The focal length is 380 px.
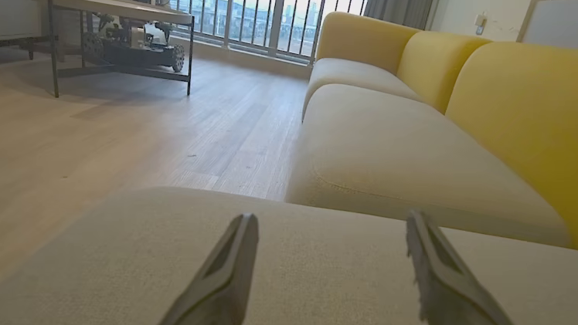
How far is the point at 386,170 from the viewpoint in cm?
73.3

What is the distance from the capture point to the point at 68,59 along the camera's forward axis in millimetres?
2663

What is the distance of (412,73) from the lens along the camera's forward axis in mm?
2325

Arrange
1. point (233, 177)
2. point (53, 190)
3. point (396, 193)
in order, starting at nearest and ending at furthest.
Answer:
point (396, 193)
point (53, 190)
point (233, 177)

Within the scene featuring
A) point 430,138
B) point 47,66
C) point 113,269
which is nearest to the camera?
point 113,269

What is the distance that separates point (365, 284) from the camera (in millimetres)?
347

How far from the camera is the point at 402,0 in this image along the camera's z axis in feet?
11.441

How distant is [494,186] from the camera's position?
75.5 cm

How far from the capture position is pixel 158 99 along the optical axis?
2197mm

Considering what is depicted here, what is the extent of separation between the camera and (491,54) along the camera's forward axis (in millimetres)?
1389

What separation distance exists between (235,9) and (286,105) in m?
1.749

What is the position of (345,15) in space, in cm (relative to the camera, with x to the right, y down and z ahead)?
(42.7, -108.4, 284.6)

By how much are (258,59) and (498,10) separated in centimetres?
238.1

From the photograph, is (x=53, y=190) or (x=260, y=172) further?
(x=260, y=172)

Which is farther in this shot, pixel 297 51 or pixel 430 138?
pixel 297 51

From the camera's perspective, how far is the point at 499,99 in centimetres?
119.6

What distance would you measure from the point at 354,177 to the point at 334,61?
191.3 centimetres

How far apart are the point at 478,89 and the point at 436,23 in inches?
81.30

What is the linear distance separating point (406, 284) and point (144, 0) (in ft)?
9.399

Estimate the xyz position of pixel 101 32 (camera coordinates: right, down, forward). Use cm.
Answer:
(-127.7, -89.3, 278.5)

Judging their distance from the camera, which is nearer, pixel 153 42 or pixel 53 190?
pixel 53 190

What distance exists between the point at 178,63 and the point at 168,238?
2.801m

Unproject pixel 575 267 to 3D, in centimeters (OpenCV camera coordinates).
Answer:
(36.9, 13.4, 43.6)
